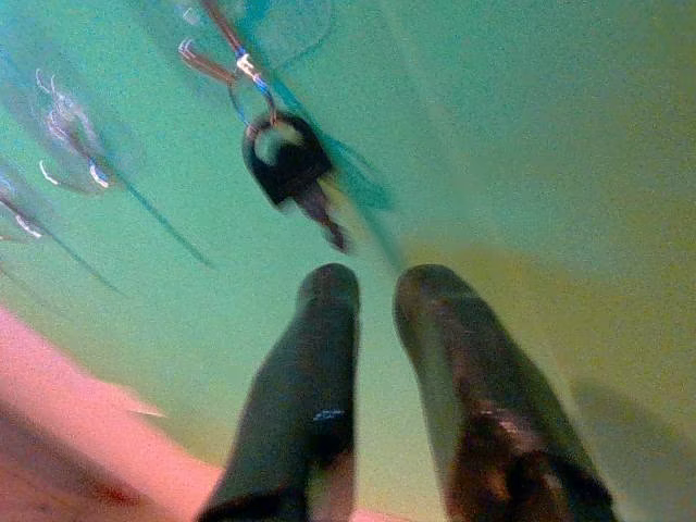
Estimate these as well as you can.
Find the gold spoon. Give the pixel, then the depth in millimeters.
I don't see the gold spoon anywhere in the frame.
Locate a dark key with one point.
(285, 163)
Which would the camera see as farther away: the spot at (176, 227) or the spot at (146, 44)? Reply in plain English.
The spot at (176, 227) is deeper.
